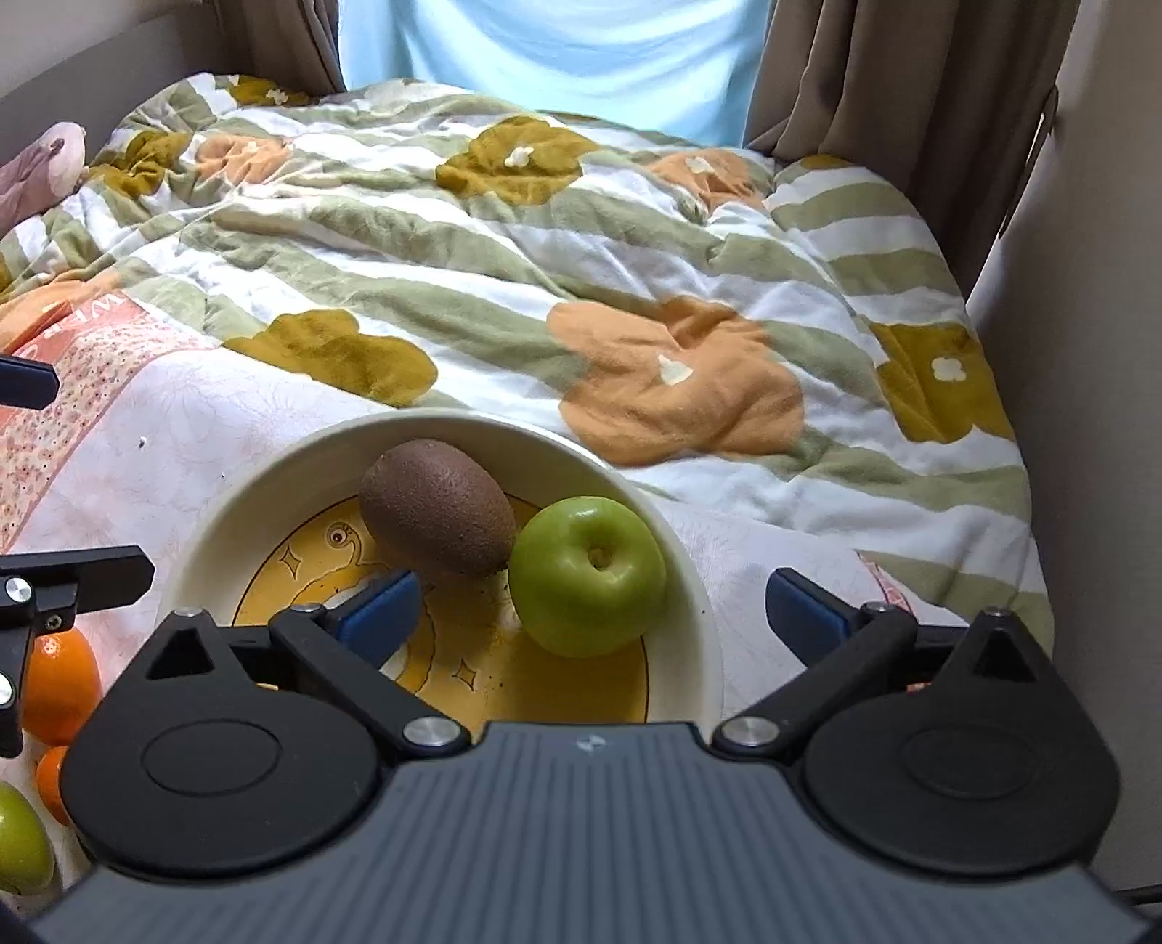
What's the green apple near (587, 568)'s width? Measure in millimetres. -> 50 mm
Nearer to camera: the green apple near (587, 568), or the bowl near (284, 539)? -> the green apple
